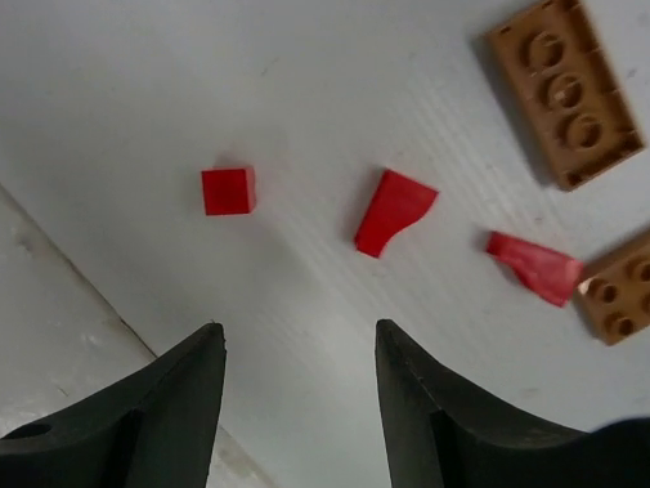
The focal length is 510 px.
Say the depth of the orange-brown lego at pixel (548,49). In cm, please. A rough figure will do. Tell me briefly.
The orange-brown lego at pixel (548,49) appears at a camera distance of 18 cm.
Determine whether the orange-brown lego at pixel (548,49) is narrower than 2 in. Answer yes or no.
Yes
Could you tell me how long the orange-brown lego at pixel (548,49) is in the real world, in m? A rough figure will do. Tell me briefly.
Physically, the orange-brown lego at pixel (548,49) is about 0.06 m in length.
